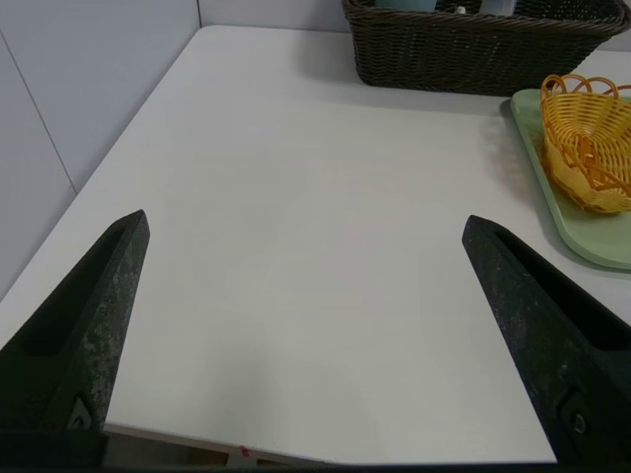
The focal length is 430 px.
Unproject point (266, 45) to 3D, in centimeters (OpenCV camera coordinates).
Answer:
(-7.2, -27.8, 61.2)

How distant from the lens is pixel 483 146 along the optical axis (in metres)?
0.46

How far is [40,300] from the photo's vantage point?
0.30 metres

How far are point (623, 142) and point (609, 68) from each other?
9.03 inches

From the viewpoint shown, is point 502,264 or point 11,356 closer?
point 11,356

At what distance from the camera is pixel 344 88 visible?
20.85 inches

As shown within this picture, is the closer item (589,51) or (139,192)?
(139,192)

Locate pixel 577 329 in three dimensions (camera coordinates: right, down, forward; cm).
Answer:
(5.2, 1.8, 8.8)

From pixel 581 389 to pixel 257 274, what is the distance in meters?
0.26

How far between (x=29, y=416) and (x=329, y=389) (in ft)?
0.74

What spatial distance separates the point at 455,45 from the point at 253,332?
0.38 m

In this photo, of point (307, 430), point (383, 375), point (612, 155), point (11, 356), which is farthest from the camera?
point (612, 155)

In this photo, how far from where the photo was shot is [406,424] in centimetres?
25.6

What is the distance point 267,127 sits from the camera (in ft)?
1.52

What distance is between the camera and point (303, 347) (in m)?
0.28

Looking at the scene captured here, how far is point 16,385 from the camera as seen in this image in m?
0.06

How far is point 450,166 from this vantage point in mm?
430

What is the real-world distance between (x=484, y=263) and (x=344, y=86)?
459 mm

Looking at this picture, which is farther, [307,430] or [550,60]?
[550,60]

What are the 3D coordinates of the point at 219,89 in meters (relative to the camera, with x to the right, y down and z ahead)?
(-0.120, -0.182, 0.518)

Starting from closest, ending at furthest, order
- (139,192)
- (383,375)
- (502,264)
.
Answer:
1. (502,264)
2. (383,375)
3. (139,192)

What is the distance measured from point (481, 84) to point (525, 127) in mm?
87

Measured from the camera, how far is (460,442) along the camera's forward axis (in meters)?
0.25
